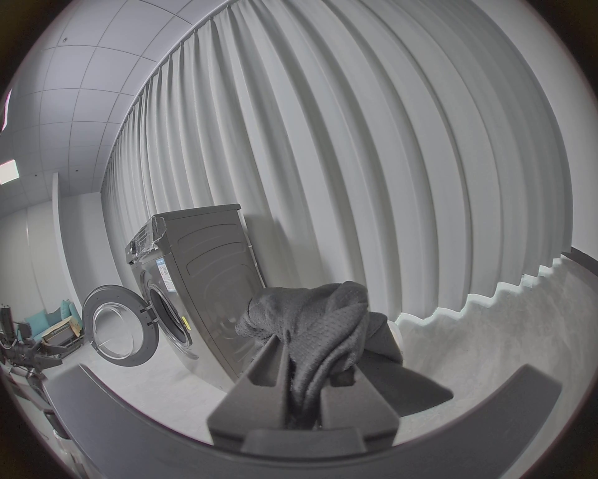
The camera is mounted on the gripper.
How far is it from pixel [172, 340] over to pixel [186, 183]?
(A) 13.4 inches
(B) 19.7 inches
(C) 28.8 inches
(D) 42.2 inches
D
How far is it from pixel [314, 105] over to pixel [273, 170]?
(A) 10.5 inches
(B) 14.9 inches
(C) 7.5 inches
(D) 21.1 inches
B
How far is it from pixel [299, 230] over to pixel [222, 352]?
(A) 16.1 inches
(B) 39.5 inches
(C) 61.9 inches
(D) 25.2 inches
D
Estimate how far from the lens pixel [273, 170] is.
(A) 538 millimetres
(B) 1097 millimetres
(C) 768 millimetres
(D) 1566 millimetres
C
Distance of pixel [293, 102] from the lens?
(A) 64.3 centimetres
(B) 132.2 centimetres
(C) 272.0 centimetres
A
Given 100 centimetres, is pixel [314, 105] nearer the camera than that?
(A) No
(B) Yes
B
